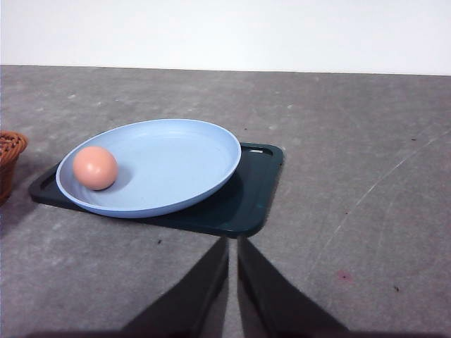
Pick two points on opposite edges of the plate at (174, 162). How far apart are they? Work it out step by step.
True size ~ 18.7 cm
Opposite edges: (57, 186), (240, 151)
Size in pixels = sqrt((240 - 57)**2 + (186 - 151)**2) = 186 px
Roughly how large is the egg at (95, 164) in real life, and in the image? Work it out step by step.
True size ~ 4.7 cm
Opposite edges: (95, 146), (95, 189)
Size in pixels = 189 - 146 = 43 px
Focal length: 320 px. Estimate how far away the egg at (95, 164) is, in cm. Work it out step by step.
Distance = focal length * true size / size in pixels = 320 * 4.7 / 43 = 35.0 cm
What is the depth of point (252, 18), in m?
0.650
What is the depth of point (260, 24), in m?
0.653
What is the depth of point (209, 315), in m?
0.072
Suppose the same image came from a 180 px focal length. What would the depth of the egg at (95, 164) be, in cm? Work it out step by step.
Distance = focal length * true size / size in pixels = 180 * 4.7 / 43 = 19.7 cm
